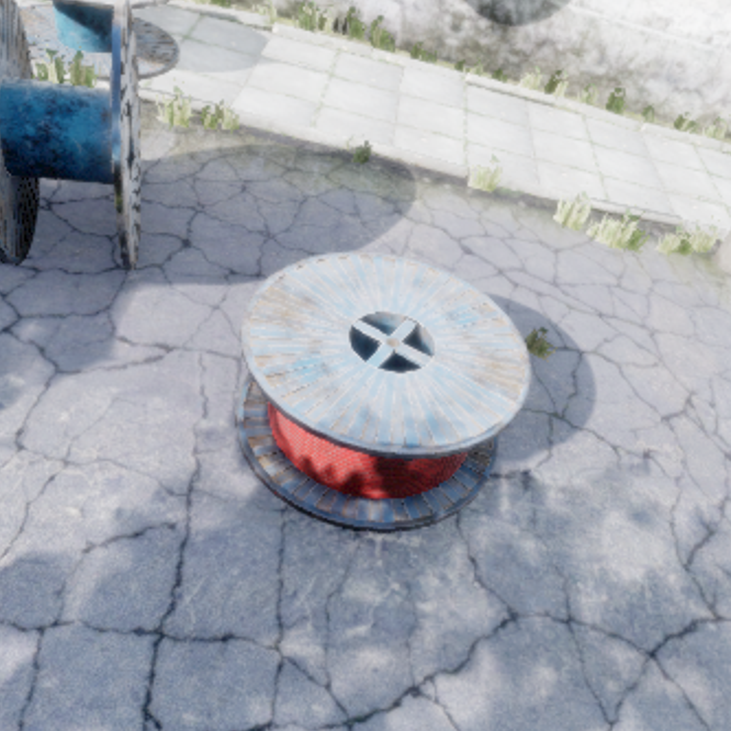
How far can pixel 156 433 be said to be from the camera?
5322 millimetres

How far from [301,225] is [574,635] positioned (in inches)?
190

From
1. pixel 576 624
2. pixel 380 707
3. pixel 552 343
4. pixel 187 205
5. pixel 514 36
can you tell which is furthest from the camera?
pixel 514 36

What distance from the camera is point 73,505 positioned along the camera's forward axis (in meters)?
4.82

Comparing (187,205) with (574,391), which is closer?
(574,391)

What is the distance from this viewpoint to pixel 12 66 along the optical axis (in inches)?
235

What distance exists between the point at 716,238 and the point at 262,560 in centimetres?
705

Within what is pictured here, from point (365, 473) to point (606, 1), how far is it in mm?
9389

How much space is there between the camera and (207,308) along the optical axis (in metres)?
6.35

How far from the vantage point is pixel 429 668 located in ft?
14.2

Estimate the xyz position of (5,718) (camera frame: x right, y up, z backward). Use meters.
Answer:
(-1.79, -1.81, -3.90)

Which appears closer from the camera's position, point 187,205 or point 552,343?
point 552,343

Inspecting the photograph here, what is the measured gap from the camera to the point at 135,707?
157 inches

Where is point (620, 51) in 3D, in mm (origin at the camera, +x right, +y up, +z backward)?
(4215, 5147, -11041)

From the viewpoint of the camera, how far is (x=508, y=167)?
30.5 ft

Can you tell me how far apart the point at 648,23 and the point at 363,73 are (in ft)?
15.3

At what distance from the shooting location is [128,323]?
6072 millimetres

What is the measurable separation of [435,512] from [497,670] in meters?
1.17

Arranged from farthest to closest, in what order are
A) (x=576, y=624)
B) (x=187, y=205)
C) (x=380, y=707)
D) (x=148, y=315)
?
(x=187, y=205) > (x=148, y=315) > (x=576, y=624) > (x=380, y=707)

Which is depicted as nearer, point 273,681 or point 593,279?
point 273,681

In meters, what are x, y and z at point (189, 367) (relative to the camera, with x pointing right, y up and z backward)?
(-1.33, -0.02, -5.82)

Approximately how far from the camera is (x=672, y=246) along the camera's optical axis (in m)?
8.30

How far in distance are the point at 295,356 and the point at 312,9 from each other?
26.9ft
